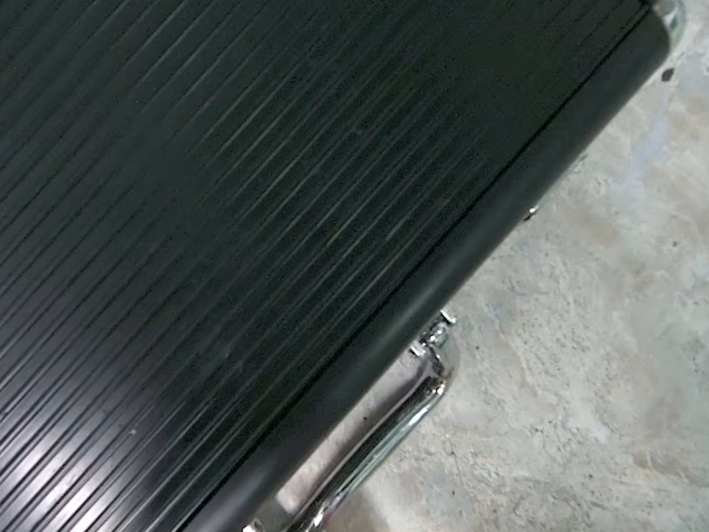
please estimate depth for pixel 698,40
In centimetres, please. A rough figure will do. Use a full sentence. From where the picture was taken, pixel 698,40 is about 24 cm away.
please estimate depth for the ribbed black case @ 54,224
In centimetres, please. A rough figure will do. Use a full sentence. From where the picture was taken, the ribbed black case @ 54,224 is about 12 cm away.
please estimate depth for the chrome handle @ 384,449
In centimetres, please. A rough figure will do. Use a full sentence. From where the picture was taken, the chrome handle @ 384,449 is about 18 cm away.
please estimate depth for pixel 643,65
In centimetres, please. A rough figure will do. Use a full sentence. From where the picture was taken, pixel 643,65 is about 15 cm away.
